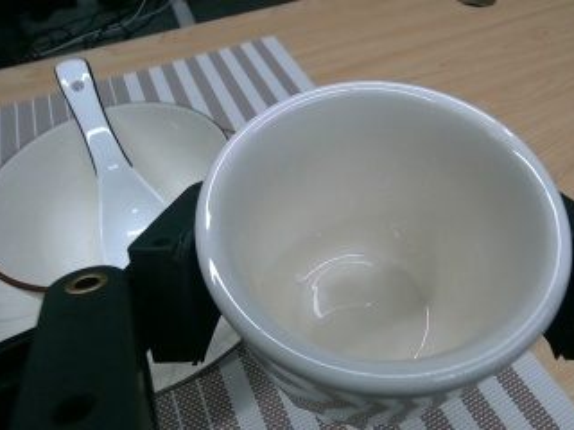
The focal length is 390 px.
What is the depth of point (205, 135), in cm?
21.0
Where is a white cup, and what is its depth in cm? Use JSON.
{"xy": [384, 242], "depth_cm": 12.2}
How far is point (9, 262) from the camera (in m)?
0.171
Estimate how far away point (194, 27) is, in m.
0.412
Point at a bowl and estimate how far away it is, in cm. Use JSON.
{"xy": [43, 203], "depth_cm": 19.7}
